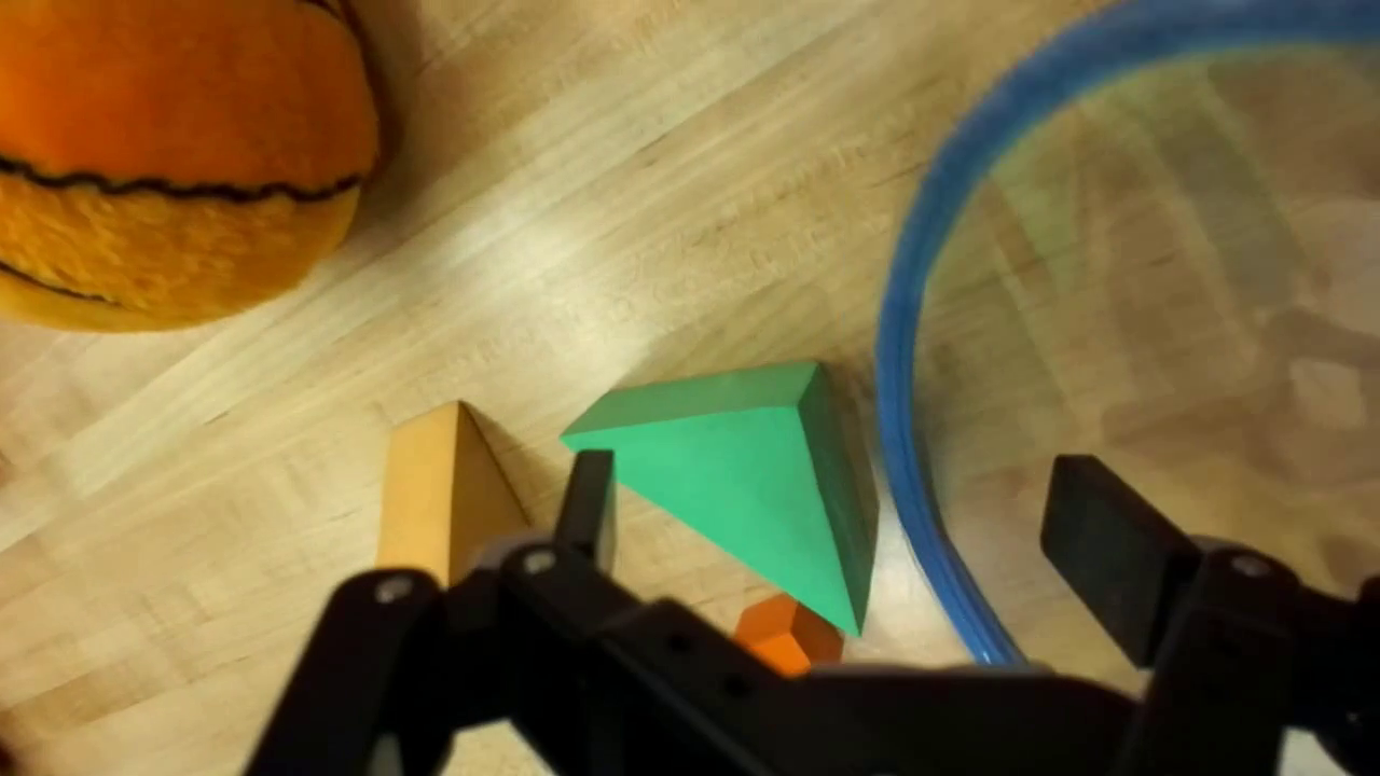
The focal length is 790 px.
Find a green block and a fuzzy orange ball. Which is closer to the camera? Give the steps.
Green block: pixel (726, 440), depth ≈ 21.3 cm
Fuzzy orange ball: pixel (189, 122), depth ≈ 18.7 cm
Depths: 18.7 < 21.3
Answer: fuzzy orange ball
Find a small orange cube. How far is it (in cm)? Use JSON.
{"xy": [792, 639], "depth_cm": 24.1}
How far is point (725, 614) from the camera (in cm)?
28.6
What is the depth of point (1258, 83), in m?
0.186
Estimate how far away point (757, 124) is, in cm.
22.4
